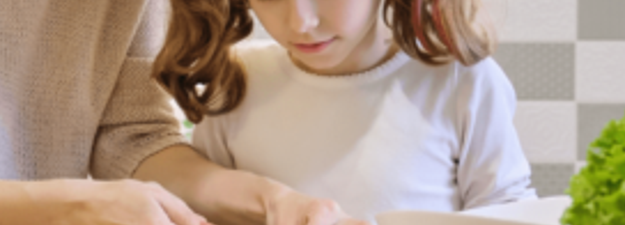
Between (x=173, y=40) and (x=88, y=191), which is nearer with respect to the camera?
(x=88, y=191)

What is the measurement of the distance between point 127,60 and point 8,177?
22cm

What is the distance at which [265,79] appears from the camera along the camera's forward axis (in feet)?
5.49

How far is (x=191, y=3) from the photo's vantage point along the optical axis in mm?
1551

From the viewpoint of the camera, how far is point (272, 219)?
4.58 feet

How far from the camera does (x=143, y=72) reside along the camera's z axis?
1.51 meters

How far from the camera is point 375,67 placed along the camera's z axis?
1643mm

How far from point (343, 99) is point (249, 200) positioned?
0.25 meters

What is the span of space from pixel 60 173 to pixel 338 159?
37 centimetres

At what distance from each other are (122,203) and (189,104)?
38cm

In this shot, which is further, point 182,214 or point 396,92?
point 396,92

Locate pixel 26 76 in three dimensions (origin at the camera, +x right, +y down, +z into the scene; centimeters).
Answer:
(-33, -4, 141)

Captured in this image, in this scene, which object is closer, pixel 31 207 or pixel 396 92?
pixel 31 207

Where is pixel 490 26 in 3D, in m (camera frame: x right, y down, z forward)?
(0.23, -0.12, 1.67)

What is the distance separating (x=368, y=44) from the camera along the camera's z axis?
165 centimetres

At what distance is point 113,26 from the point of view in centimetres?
148

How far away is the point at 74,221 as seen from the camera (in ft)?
4.07

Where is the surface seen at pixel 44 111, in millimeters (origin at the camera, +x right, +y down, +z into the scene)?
(-316, -1, 1429)

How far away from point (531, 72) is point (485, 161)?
1.15 meters

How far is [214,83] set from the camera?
1.63 m

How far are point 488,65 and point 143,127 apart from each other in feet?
1.51
